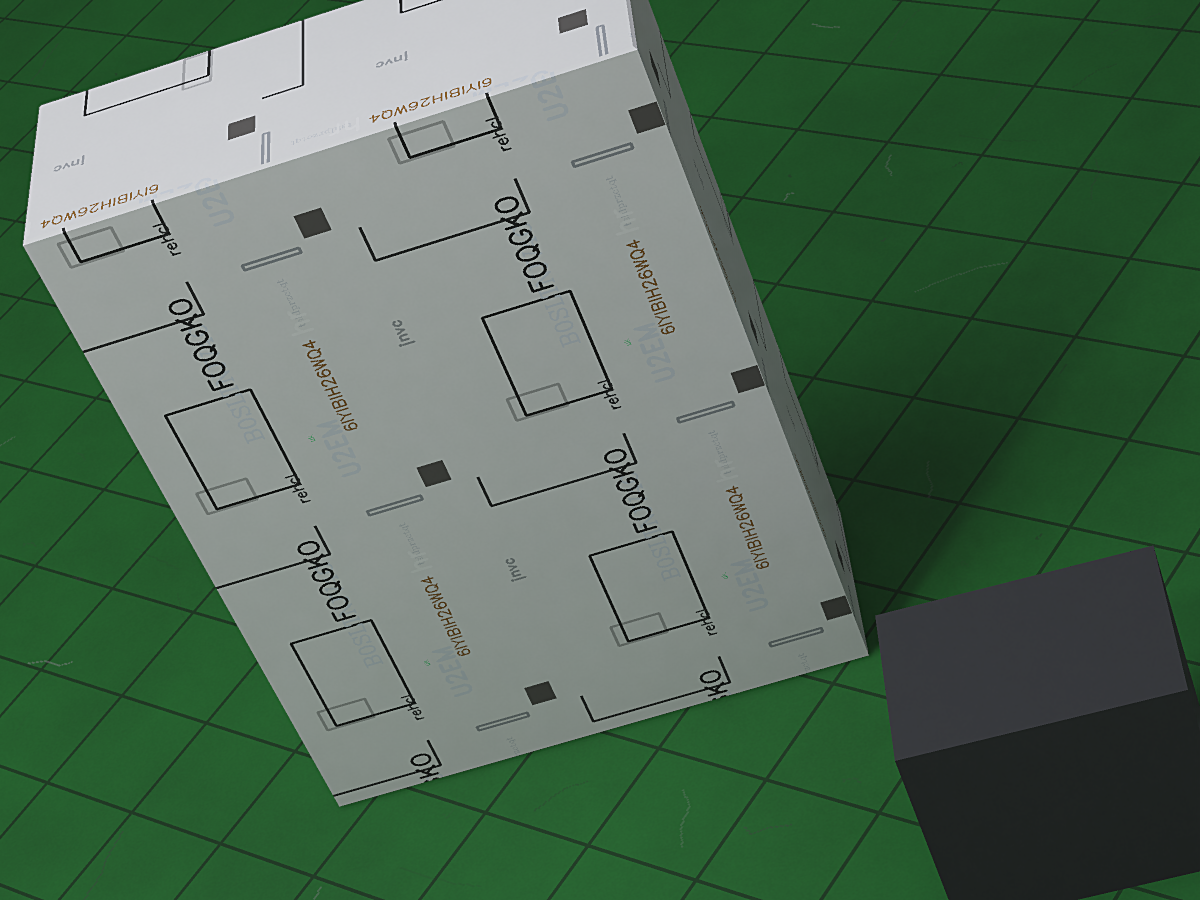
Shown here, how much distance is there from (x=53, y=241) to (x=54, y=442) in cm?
31.2

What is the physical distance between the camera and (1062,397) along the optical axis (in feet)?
2.966

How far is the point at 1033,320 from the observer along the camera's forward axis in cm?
93.3

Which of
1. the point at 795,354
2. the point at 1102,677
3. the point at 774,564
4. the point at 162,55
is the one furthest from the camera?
the point at 162,55

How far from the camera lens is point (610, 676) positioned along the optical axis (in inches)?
33.44

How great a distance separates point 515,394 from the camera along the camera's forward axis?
784mm

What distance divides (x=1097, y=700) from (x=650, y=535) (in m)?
0.141

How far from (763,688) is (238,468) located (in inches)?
6.39

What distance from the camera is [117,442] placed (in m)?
1.036

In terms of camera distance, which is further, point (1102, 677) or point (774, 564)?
point (774, 564)

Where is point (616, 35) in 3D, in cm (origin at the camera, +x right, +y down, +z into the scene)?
(0.4, -9.7, 72.8)

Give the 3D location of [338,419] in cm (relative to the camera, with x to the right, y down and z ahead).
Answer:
(-6.6, -0.8, 78.5)

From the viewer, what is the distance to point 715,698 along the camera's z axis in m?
0.858

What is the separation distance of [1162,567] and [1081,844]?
11.3 cm

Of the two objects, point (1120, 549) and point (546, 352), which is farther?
point (1120, 549)

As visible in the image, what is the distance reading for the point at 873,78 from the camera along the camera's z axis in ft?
3.449

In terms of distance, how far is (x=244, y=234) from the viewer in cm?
74.7

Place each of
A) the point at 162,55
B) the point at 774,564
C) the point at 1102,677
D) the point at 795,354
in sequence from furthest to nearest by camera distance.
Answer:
the point at 162,55
the point at 795,354
the point at 774,564
the point at 1102,677

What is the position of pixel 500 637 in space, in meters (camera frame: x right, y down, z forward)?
(-0.027, 0.050, 0.837)

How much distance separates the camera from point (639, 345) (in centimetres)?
77.7

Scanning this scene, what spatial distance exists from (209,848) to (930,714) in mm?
239

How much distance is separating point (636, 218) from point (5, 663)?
31.6 centimetres
